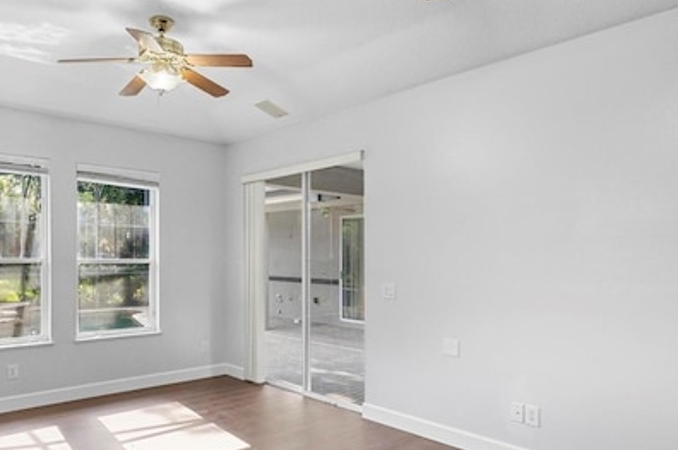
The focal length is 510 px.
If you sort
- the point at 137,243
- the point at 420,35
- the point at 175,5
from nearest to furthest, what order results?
the point at 175,5 < the point at 420,35 < the point at 137,243

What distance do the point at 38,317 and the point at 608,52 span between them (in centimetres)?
494

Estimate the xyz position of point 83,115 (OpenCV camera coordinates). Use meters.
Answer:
(-2.45, -1.04, 4.66)

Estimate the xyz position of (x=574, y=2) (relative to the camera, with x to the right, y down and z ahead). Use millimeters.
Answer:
(1309, -1251, 3196)

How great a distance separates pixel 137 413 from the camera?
4.21 meters

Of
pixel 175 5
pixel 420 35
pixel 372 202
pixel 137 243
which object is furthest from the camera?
pixel 137 243

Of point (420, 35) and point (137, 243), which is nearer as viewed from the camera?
point (420, 35)

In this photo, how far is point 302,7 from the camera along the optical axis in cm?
327

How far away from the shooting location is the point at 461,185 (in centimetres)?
393

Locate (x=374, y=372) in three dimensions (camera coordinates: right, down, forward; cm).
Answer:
(28, 127, 436)

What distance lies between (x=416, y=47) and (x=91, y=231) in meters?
3.48

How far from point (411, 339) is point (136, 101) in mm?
3265

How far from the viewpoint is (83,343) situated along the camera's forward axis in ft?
15.3

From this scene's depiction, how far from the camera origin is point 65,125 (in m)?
4.67

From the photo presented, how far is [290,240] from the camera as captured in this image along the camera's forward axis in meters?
5.53

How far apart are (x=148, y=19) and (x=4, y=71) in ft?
4.92

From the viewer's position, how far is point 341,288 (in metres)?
5.34

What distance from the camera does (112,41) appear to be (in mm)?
3484

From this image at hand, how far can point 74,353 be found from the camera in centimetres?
459

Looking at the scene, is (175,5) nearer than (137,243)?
Yes

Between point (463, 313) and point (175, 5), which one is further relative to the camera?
point (463, 313)

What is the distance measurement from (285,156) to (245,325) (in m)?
1.92

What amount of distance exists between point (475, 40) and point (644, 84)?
3.34 feet
